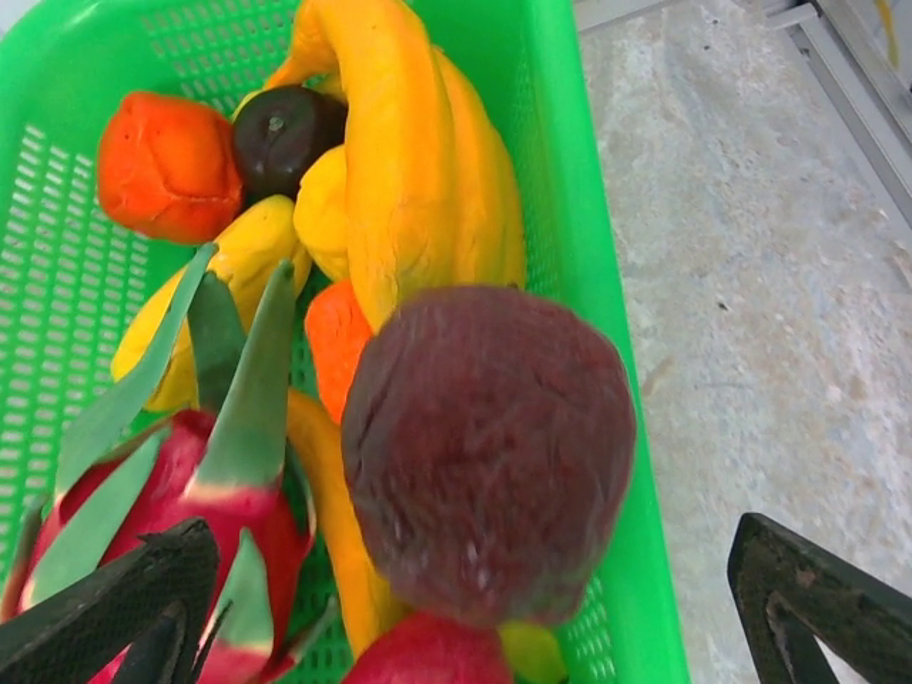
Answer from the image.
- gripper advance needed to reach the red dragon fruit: 7.4 centimetres.
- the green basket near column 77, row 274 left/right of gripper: Left.
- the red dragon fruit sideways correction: Left: 8.4 centimetres.
